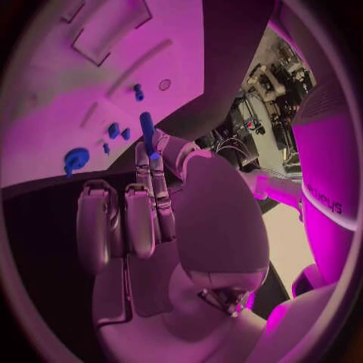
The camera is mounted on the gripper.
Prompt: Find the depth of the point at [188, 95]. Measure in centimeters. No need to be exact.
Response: 21 centimeters or so.

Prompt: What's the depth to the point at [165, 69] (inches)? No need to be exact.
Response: Its depth is about 5 inches.

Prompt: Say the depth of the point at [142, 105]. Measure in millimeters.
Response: Depth: 167 millimeters.

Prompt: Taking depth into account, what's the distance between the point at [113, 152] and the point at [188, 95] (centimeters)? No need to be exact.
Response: Roughly 24 centimeters.

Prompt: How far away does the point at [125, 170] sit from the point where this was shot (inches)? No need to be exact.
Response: It's roughly 19 inches from the lens.

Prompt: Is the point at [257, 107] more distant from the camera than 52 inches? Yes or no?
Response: yes

